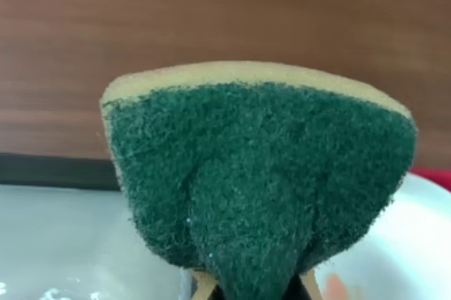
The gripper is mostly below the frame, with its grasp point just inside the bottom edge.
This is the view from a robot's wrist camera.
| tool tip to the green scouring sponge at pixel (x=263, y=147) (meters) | 0.040 |
